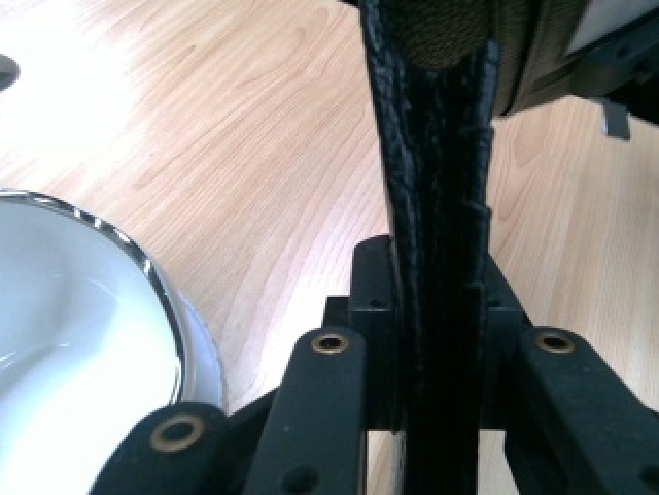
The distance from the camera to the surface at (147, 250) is 27.2 cm.
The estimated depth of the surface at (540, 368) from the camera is 6.4 cm.
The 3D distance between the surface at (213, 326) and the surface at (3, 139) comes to 19.5 cm.
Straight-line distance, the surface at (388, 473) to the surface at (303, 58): 31.9 cm.
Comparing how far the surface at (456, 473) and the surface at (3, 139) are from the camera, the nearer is the surface at (456, 473).
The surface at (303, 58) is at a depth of 37.9 cm.
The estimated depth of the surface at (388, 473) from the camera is 21.5 cm.
